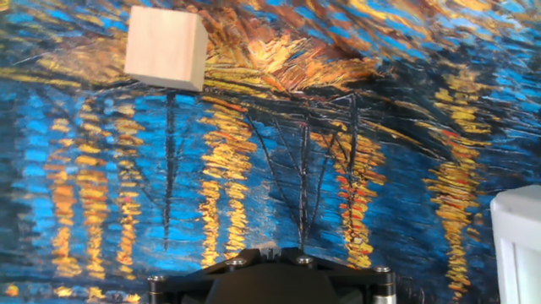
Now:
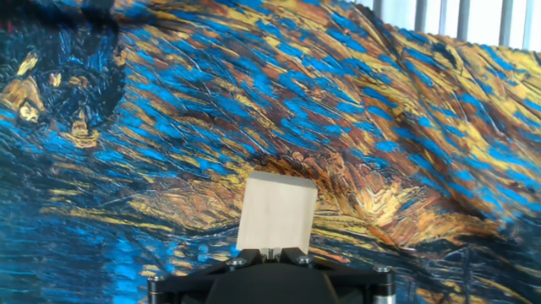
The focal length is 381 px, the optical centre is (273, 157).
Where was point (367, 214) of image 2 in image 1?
[259, 61]
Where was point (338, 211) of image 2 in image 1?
[235, 64]
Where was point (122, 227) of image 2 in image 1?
[34, 84]
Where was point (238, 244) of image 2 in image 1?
[126, 68]
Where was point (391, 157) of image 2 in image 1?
[280, 11]
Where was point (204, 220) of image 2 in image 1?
[108, 74]
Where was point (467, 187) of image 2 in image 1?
[344, 28]
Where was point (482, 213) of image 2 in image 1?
[360, 52]
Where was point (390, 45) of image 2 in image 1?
out of view
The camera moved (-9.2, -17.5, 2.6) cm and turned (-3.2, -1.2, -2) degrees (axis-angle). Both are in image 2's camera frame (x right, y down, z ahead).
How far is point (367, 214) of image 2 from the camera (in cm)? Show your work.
In image 1: (259, 61)
Lens distortion: small
Without the rotation = (259, 61) rotated by (3.2, 1.2, 2) degrees = (271, 38)
Shift in y = 38 - 214 = -176 px
Pixels from centre = 38 - 157 = -119 px
Depth = (focal length * move down - pixels from centre * move ahead) / shift = (381 * (-17.5) - (-119) * 2.6) / (-176) = (-6667.5 - (-309.4)) / (-176) = -6358.1 / (-176) = 36.1 cm
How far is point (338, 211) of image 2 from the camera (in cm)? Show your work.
In image 1: (235, 64)
Lens distortion: small
Without the rotation = (235, 64) rotated by (3.2, 1.2, 2) degrees = (246, 40)
Shift in y = 40 - 211 = -171 px
Pixels from centre = 40 - 157 = -117 px
Depth = (focal length * move down - pixels from centre * move ahead) / shift = (381 * (-17.5) - (-117) * 2.6) / (-171) = (-6667.5 - (-304.2)) / (-171) = -6363.3 / (-171) = 37.2 cm
